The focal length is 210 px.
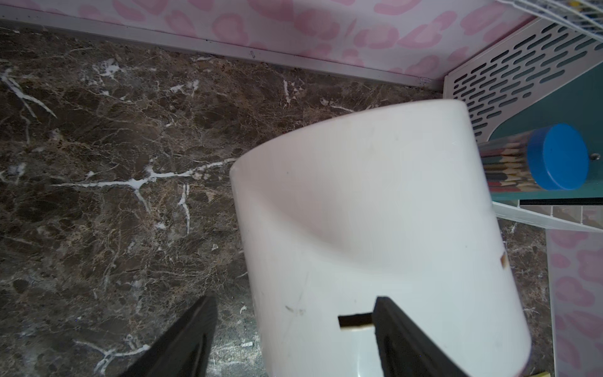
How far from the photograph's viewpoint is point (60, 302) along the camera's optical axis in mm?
280

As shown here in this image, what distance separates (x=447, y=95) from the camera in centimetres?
43.5

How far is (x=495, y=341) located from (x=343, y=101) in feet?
1.19

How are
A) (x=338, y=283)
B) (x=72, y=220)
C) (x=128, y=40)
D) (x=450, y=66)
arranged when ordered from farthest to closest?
(x=450, y=66), (x=128, y=40), (x=72, y=220), (x=338, y=283)

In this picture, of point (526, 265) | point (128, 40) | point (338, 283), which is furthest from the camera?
point (526, 265)

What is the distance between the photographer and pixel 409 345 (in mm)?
70

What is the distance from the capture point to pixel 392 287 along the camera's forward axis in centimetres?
11.5

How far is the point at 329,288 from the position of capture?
0.12 m

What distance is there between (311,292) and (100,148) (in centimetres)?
35.7

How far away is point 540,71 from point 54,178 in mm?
697

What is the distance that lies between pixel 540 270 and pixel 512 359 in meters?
0.57

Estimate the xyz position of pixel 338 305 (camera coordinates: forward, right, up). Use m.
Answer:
(0.119, 0.025, -0.062)

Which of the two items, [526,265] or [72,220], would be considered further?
[526,265]

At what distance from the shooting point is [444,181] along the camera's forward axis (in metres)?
0.12

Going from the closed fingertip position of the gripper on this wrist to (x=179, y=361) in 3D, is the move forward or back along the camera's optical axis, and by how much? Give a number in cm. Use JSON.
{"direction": "back", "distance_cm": 2.9}

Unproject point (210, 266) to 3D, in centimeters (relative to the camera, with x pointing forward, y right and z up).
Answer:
(32.5, -12.9, -11.3)

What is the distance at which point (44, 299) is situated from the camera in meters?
0.28

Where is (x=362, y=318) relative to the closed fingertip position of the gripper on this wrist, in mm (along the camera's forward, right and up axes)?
(21, 38, -17)

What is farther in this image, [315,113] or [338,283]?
[315,113]

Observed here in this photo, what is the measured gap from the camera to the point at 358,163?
0.12 meters

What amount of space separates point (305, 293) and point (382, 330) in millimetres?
46

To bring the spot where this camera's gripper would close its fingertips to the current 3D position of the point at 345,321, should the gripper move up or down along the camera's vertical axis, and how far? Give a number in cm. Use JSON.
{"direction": "down", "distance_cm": 2.0}

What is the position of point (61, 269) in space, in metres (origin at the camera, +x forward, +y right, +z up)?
(0.283, -0.313, -0.102)

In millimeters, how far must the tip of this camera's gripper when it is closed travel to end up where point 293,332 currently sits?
48

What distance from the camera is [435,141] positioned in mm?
125

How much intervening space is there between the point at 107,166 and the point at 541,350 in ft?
3.00

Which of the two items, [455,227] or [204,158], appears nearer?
[455,227]
